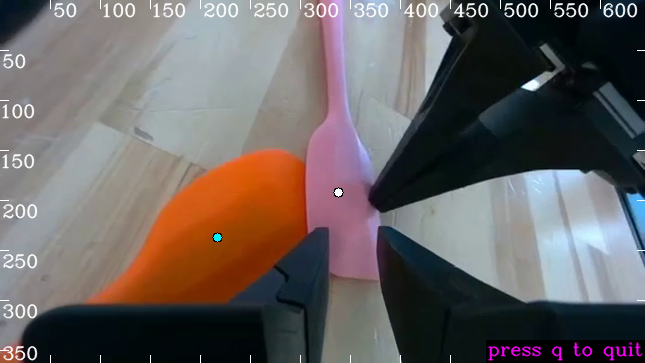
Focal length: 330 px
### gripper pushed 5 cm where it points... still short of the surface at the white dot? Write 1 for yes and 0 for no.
0

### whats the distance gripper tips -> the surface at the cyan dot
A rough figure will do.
4 cm

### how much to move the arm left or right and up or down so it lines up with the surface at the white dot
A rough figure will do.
1 cm to the left and 1 cm up

